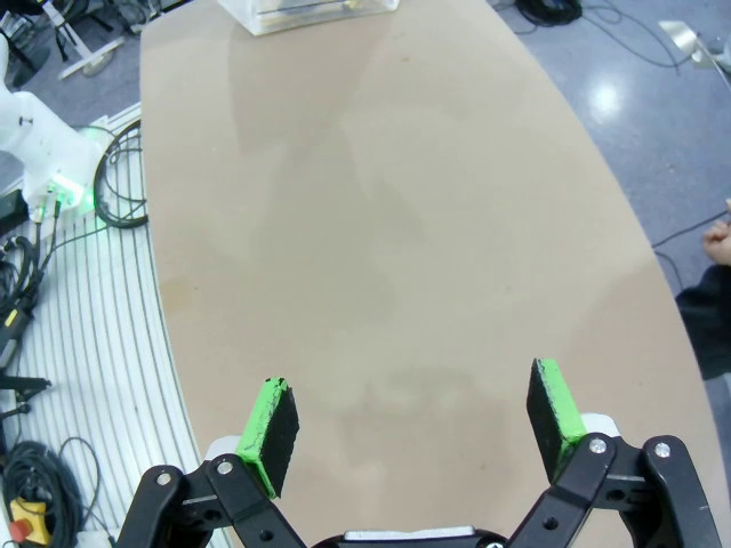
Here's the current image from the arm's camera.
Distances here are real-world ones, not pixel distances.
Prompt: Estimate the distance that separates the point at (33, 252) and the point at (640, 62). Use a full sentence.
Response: The distance from the point at (33, 252) to the point at (640, 62) is 248 cm.

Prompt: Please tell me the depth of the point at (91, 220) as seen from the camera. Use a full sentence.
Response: Looking through the camera, the point at (91, 220) is about 59 cm away.

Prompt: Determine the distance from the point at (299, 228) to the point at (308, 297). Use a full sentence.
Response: The segment joining the point at (299, 228) and the point at (308, 297) has a length of 8 cm.

